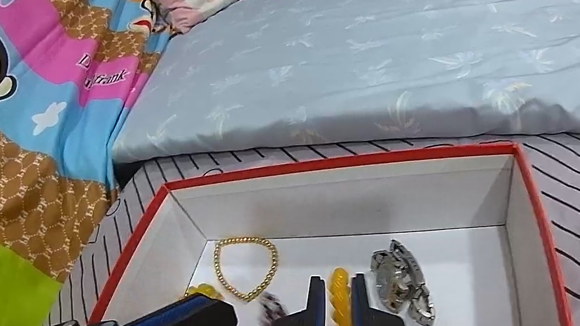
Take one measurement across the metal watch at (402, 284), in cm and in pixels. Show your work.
Real span: about 2.7 cm
Endpoints: (378, 293), (424, 278)
Span in the image = sqrt((424 - 378)^2 + (293 - 278)^2) = 48 px
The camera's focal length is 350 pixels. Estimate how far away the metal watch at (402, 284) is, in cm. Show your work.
Distance from the camera = focal length * real span / span in the image = 350 * 2.7 / 48 = 19.7 cm
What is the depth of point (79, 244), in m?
0.359
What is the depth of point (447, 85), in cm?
26.8
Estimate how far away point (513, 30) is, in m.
0.320
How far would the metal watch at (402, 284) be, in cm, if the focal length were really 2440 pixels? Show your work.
Distance from the camera = focal length * real span / span in the image = 2440 * 2.7 / 48 = 137.2 cm
